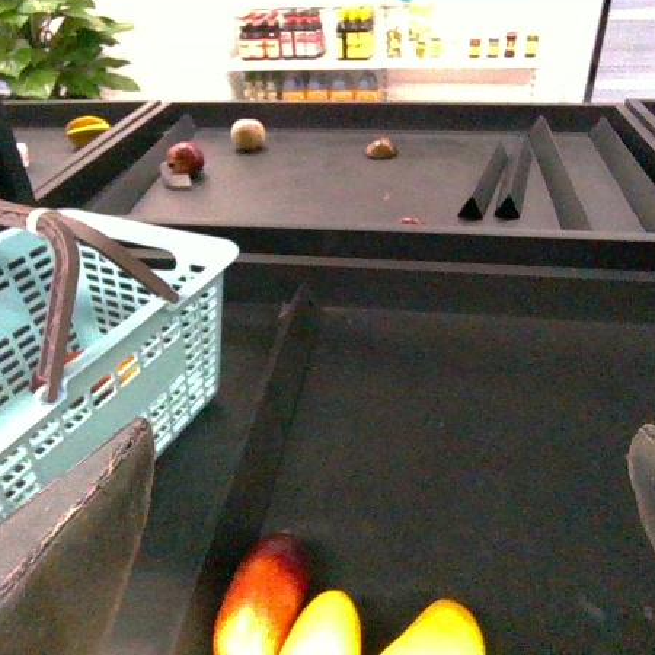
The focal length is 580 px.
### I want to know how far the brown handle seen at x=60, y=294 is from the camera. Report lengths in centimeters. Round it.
roughly 39 cm

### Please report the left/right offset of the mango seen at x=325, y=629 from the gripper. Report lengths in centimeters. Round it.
2 cm to the left

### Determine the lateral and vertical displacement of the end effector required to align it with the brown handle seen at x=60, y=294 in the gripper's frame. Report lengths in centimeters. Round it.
20 cm to the left, 11 cm down

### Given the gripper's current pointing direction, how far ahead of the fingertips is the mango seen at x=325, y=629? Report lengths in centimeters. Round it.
roughly 17 cm

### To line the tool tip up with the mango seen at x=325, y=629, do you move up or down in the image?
down

